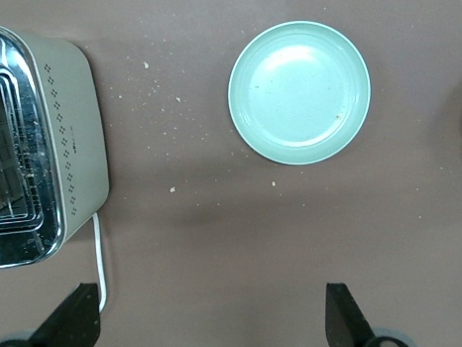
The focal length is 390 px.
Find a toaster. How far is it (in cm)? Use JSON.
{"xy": [18, 89], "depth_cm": 36.5}
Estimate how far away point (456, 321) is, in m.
0.630
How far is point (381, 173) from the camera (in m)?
0.581
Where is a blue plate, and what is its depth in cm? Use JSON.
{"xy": [299, 89], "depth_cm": 55.0}
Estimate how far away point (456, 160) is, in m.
0.580
